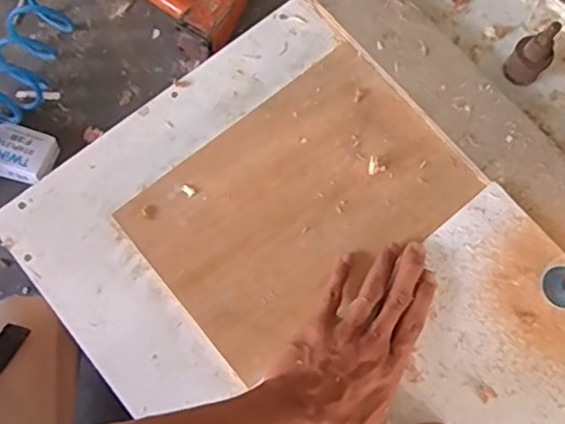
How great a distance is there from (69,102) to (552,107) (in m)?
0.586

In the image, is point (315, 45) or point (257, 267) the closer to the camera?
point (257, 267)

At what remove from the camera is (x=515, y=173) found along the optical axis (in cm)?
56.6

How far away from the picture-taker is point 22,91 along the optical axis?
2.634 feet

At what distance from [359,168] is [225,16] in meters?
0.359

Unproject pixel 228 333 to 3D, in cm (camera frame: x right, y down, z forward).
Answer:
(-4.6, 10.2, 52.8)

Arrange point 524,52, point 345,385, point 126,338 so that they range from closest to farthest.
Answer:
point 345,385 < point 126,338 < point 524,52

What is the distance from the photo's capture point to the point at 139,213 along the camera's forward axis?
0.550 metres

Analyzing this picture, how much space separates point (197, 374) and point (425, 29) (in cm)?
38.1

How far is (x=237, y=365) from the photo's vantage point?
0.522 meters

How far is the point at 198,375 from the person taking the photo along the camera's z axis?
522 mm

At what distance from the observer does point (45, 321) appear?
59.8 cm

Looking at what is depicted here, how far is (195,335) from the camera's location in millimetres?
536

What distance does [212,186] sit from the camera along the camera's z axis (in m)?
0.561

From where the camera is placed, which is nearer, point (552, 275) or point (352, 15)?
point (552, 275)

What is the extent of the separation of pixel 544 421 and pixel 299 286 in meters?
0.221

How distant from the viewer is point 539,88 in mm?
609

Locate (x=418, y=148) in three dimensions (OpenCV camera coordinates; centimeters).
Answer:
(12.5, -5.8, 57.9)

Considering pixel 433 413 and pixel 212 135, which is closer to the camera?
pixel 433 413

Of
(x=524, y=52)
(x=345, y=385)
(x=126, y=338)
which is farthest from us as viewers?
(x=524, y=52)

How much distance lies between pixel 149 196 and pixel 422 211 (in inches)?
9.57

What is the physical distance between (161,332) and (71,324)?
76mm

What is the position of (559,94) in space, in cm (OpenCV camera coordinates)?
(26.6, -11.3, 60.7)
